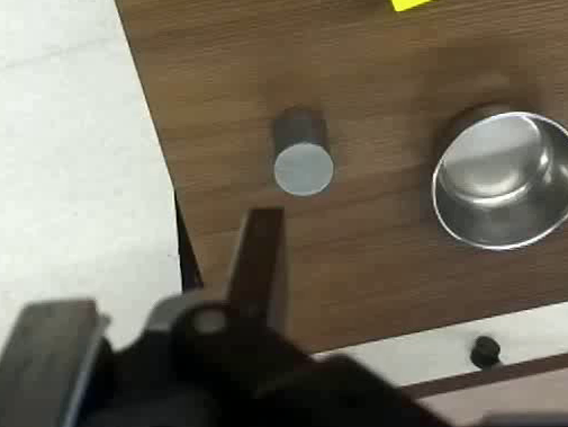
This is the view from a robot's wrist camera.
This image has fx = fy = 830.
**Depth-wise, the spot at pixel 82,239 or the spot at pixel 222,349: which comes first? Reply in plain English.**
The spot at pixel 222,349 is the nearer one.

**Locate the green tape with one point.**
I don't see the green tape anywhere in the frame.

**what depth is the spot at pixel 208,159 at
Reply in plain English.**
The camera is 655 mm from the spot at pixel 208,159.

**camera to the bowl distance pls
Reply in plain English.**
686 mm or so.

